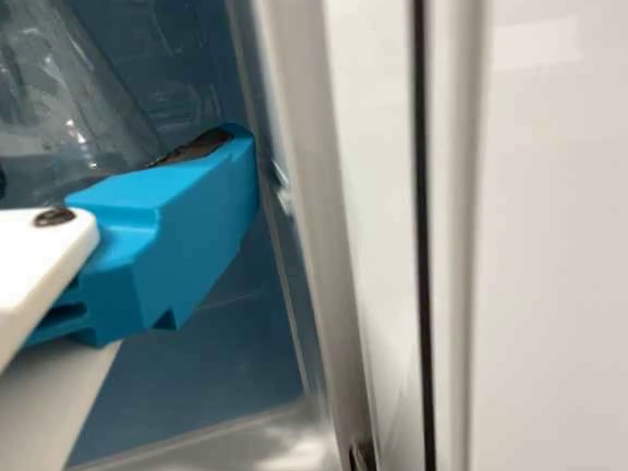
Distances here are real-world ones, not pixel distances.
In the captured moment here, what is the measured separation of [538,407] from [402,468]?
72 millimetres

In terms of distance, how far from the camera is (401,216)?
0.128 metres

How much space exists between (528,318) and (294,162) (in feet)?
0.249

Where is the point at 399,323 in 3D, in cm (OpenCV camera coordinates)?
(2.6, 2.7, 14.6)

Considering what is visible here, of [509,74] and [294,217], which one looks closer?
[509,74]

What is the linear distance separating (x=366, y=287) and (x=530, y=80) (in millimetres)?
79

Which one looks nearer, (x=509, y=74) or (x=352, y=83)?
(x=509, y=74)

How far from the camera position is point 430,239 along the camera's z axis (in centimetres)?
12.4

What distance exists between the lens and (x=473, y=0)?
96 millimetres

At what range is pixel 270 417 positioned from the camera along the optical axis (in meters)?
0.278

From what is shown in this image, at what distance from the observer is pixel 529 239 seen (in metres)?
0.108

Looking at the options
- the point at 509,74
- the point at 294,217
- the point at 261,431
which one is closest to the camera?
the point at 509,74

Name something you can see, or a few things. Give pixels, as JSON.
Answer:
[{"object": "sloped glass wall", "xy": [33, 76]}]

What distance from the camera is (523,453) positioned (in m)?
0.134

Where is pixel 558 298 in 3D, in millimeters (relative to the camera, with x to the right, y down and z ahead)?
(55, 14, 109)

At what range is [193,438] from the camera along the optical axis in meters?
0.272

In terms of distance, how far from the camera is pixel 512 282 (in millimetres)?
115
